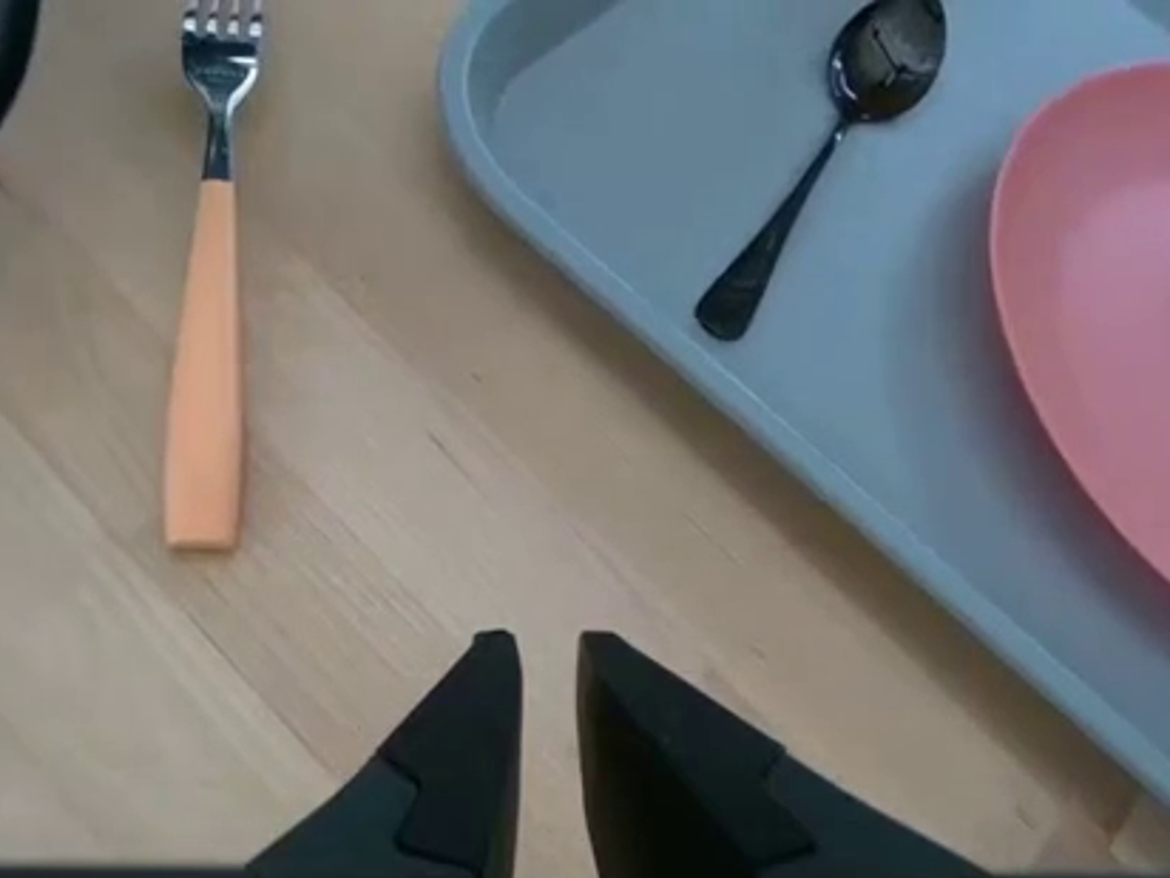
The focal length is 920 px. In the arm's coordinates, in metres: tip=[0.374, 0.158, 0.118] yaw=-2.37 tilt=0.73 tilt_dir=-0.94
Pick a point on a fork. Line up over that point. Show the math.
Fork: at (222, 80)
Going straight down, the gripper lands at: (447, 772)
Gap right in the picture: about -0.073 m
Gap up in the picture: about 0.201 m
Picture right, in the arm's axes = (cos(yaw), sin(yaw)) = (cos(-2.37), sin(-2.37)) = (-0.717, -0.697)
Picture up, in the arm's axes = (-sin(yaw), cos(yaw)) = (0.697, -0.717)
Move = gap right * picture right + gap up * picture up = -0.073 * (-0.717, -0.697) + 0.201 * (0.697, -0.717) = (0.192, -0.093) m
New position = tip + move = (0.374, 0.158) + (0.192, -0.093) = (0.566, 0.065) m
Distance to move = sqrt(0.192^2 + (-0.093)^2) = 0.213 m
Lined up already (within 0.02 m)? 0.213 >= 0.02, so no
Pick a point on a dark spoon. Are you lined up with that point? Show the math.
Dark spoon: at (878, 86)
Going straight down, the gripper lands at: (447, 772)
Gap right in the picture: about 0.152 m
Gap up in the picture: about 0.240 m
Picture right, in the arm's axes = (cos(yaw), sin(yaw)) = (cos(-2.37), sin(-2.37)) = (-0.717, -0.697)
Picture up, in the arm's axes = (-sin(yaw), cos(yaw)) = (0.697, -0.717)
Move = gap right * picture right + gap up * picture up = 0.152 * (-0.717, -0.697) + 0.240 * (0.697, -0.717) = (0.058, -0.278) m
New position = tip + move = (0.374, 0.158) + (0.058, -0.278) = (0.432, -0.120) m
Distance to move = sqrt(0.058^2 + (-0.278)^2) = 0.284 m
Lined up (within 0.02 m)? 0.284 >= 0.02, so no
